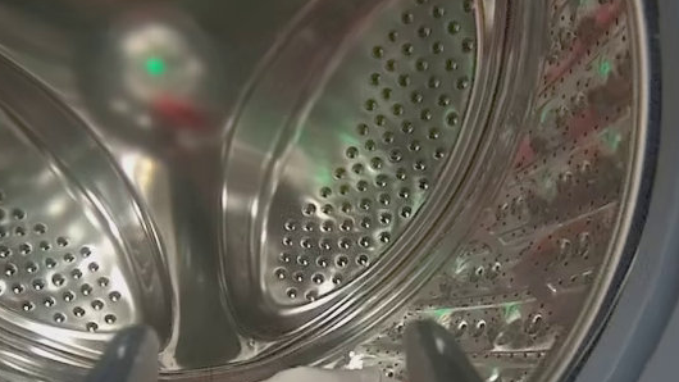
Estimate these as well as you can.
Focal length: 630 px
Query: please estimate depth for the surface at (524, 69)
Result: ~0.462 m.
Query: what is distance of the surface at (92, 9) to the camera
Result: ~0.391 m.
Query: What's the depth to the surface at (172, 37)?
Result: ~0.407 m.
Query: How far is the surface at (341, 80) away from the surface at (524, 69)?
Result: ~0.126 m.
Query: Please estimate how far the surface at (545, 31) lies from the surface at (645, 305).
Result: ~0.283 m.
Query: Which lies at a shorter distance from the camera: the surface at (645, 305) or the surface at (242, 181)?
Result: The surface at (645, 305).
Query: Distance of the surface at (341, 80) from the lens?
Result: ~0.458 m.
